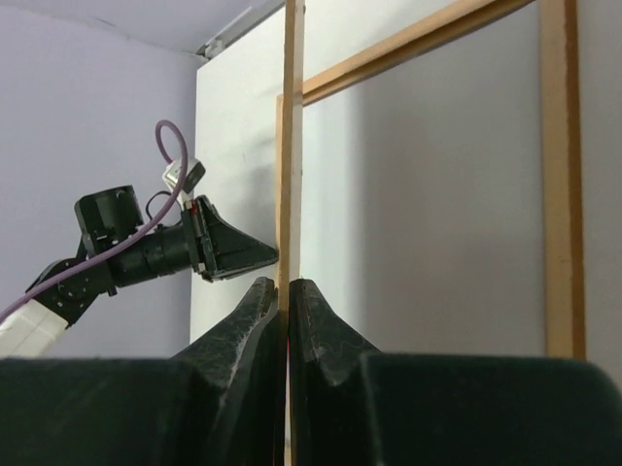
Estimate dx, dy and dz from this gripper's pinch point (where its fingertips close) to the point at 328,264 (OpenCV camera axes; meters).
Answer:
(0.029, 0.017, 0.327)

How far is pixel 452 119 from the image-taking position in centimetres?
35.6

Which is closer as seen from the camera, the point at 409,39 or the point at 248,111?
the point at 409,39

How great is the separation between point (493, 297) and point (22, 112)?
0.731 metres

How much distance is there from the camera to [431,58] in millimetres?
374

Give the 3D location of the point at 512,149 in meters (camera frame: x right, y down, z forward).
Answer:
(0.148, -0.062, 0.315)

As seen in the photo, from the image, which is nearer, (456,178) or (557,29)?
(557,29)

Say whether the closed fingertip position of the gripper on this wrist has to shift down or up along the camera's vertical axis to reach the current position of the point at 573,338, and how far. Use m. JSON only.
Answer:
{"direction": "down", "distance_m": 0.050}

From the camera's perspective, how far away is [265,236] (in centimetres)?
58.6

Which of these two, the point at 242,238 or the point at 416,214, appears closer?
the point at 416,214

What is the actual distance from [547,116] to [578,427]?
1.029 feet

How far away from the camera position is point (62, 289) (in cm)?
45.1

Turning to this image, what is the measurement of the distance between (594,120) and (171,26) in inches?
26.50

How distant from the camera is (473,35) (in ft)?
1.123

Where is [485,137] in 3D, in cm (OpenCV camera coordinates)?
(13.5, -7.4, 33.3)

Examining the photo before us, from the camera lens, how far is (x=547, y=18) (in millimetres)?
297

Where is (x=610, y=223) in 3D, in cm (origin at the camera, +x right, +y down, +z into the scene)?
(18.5, -0.6, 26.6)

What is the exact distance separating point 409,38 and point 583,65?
0.153 metres

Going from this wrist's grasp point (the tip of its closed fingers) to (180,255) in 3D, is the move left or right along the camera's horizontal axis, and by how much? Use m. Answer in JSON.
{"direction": "left", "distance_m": 0.144}

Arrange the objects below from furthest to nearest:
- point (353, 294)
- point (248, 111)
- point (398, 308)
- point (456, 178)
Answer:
1. point (248, 111)
2. point (353, 294)
3. point (398, 308)
4. point (456, 178)

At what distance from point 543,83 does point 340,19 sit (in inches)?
10.11

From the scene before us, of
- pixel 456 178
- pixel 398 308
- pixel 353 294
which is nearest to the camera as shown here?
pixel 456 178

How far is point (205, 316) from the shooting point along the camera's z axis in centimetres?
73.9

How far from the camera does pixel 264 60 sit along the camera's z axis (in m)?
0.606

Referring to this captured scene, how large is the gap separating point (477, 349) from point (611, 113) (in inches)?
7.36

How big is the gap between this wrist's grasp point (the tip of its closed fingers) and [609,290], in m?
0.226

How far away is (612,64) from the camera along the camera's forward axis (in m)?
0.268
